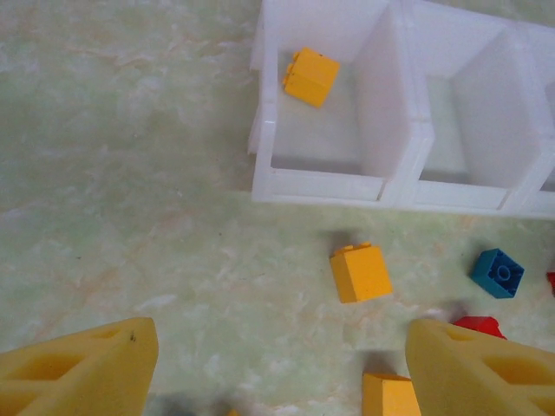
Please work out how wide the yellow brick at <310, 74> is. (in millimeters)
44 millimeters

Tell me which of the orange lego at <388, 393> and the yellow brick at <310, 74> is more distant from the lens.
The yellow brick

